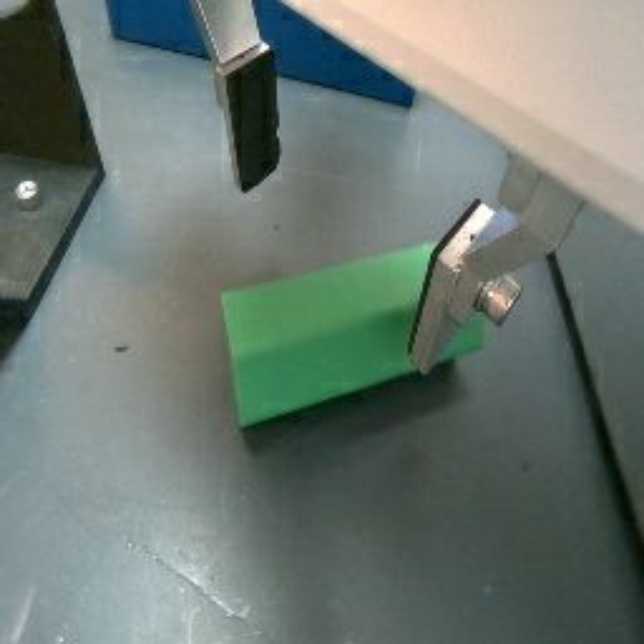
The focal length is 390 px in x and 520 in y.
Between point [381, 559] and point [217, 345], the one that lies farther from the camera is point [217, 345].
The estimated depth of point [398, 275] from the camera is 150 mm.
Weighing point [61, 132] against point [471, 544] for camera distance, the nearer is point [471, 544].
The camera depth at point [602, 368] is 169 mm.
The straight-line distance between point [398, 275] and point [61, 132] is 177 mm.
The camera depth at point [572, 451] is 161 mm.
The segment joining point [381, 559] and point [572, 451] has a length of 90 mm.
